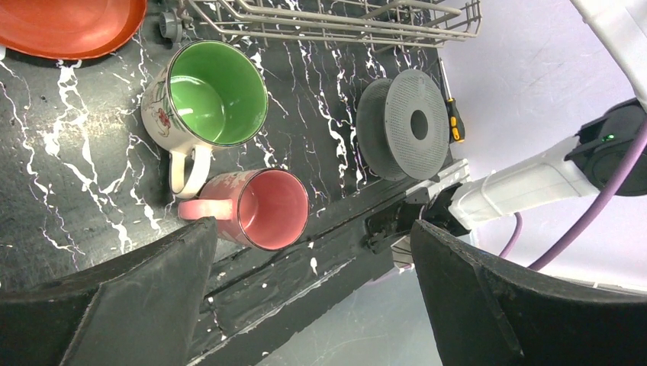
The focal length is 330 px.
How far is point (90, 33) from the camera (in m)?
0.335
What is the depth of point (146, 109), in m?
0.342
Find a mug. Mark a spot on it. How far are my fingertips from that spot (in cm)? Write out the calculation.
Where the fingertips would meet: at (312, 225), depth ≈ 14.9 cm
Mug: at (205, 94), depth ≈ 39.7 cm
Forward = object depth - fingertip depth = 39.7 - 14.9 = 24.8 cm
Right of the fingertips ≈ -13.3 cm
Down from the fingertips ≈ -12.8 cm
Distance = √(forward² + right² + down²) = √(24.8² + (-13.3)² + (-12.8)²) = 30.9 cm
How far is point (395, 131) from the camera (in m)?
0.549
